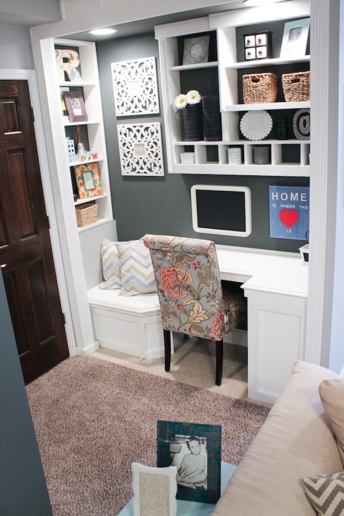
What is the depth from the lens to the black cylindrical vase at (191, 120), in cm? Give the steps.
Edges: (189, 105), (192, 141)
Actual size parallel to the image plane ≈ 25.6 cm
Size in pixels = √((192 − 189)² + (141 − 105)²) = 36 px
Focal length ≈ 480 px
Distance from the camera = focal length × actual size / size in pixels = 480 × 25.6 / 36 = 341.3 cm
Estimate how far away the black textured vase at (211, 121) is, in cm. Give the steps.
Edges: (210, 95), (213, 141)
Actual size parallel to the image plane ≈ 31.1 cm
Size in pixels = √((213 − 210)² + (141 − 95)²) = 46 px
Distance from the camera = focal length × actual size / size in pixels = 480 × 31.1 / 46 = 324.5 cm
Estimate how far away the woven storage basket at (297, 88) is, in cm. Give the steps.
Edges: (296, 72), (296, 102)
Actual size parallel to the image plane ≈ 17.5 cm
Size in pixels = 102 − 72 = 30 px
Distance from the camera = focal length × actual size / size in pixels = 480 × 17.5 / 30 = 280.0 cm
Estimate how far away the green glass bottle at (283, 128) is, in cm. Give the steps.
Edges: (282, 117), (282, 140)
Actual size parallel to the image plane ≈ 14.3 cm
Size in pixels = 140 − 117 = 23 px
Distance from the camera = focal length × actual size / size in pixels = 480 × 14.3 / 23 = 298.4 cm
